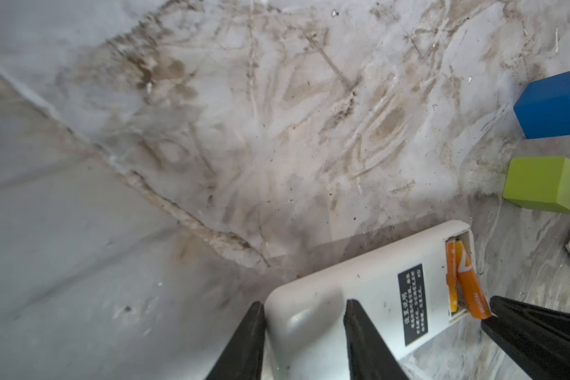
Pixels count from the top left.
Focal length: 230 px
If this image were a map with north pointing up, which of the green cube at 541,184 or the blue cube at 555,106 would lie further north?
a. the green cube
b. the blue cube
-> b
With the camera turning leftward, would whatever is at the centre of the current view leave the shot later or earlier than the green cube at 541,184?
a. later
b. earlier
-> a
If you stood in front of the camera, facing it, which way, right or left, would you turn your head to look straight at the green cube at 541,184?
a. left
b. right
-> a
